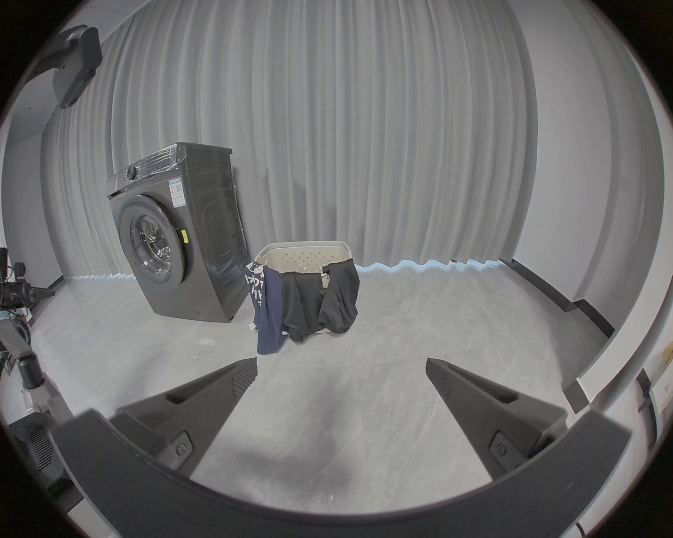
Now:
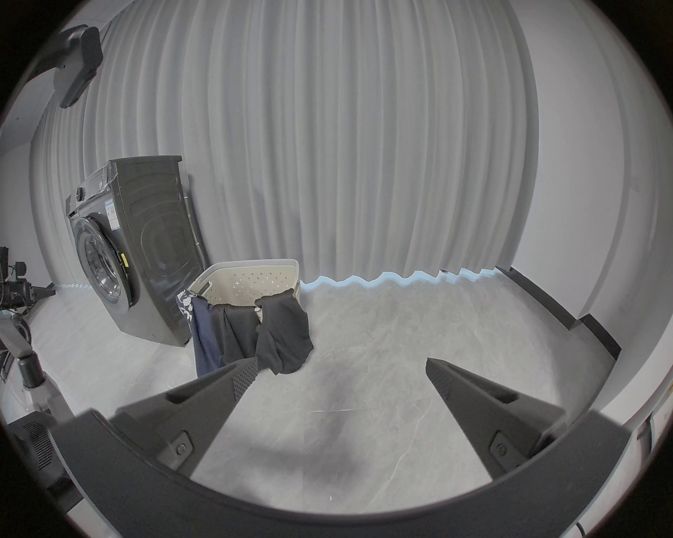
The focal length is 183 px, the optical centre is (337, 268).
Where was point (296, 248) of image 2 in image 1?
[329, 236]
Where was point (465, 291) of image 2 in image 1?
[473, 277]
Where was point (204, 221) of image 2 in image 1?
[246, 210]
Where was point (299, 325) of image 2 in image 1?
[354, 292]
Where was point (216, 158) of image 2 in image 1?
[259, 154]
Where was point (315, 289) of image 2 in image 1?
hidden
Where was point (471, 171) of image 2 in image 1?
[478, 174]
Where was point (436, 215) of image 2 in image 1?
[448, 211]
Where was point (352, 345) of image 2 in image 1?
[385, 315]
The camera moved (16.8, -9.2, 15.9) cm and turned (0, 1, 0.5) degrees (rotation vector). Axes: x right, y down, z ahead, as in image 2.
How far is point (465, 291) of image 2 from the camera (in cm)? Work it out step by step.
Match in image 1: (473, 277)
Lens distortion: too large to triangulate
Depth ≈ 107.1 cm
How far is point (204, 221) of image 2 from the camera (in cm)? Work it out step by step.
Match in image 1: (246, 210)
Lens distortion: too large to triangulate
Depth ≈ 91.5 cm
